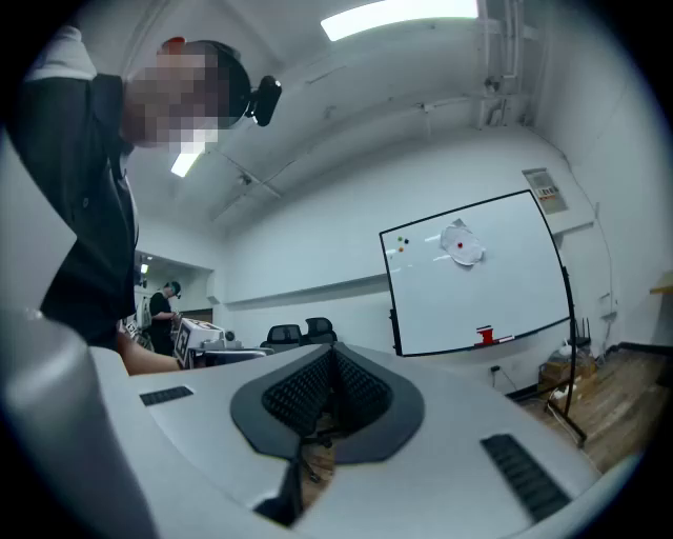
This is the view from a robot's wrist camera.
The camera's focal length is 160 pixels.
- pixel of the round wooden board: Not in frame.
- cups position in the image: Not in the image.
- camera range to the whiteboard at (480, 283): 0.8 meters.
